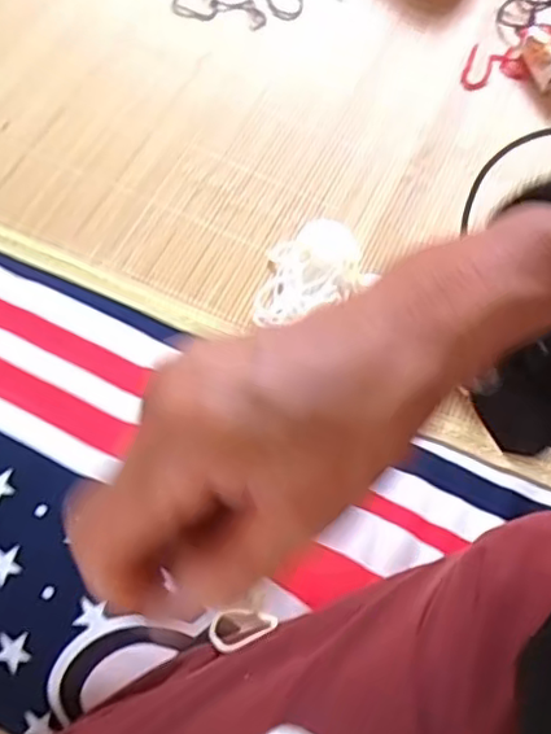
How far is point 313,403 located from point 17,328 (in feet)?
1.22

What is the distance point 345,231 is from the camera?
1.694 feet

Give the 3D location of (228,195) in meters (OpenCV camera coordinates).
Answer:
(-0.035, -0.130, 0.560)

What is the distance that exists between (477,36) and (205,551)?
1.894ft

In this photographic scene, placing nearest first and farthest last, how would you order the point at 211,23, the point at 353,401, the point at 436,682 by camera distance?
the point at 353,401 < the point at 436,682 < the point at 211,23

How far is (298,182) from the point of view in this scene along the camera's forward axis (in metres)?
0.57

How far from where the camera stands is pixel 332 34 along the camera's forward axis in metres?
0.64

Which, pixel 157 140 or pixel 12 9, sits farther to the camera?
pixel 12 9

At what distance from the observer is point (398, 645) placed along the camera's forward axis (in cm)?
34.2

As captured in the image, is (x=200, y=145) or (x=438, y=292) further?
(x=200, y=145)

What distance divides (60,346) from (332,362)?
347mm

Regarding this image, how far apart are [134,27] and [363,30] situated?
0.654 feet

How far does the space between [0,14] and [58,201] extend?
0.684 feet

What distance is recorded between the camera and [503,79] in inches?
24.11

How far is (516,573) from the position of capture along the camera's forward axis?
337mm

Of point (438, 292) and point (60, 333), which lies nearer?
point (438, 292)

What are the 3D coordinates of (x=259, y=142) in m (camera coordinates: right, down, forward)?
(-0.012, -0.179, 0.589)

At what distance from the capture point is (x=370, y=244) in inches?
21.14

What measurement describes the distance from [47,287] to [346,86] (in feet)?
0.99

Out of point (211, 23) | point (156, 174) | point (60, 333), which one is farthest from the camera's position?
point (211, 23)

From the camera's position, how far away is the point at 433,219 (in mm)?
548

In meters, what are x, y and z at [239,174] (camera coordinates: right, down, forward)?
(-0.027, -0.148, 0.568)

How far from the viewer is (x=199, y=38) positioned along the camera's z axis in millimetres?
636
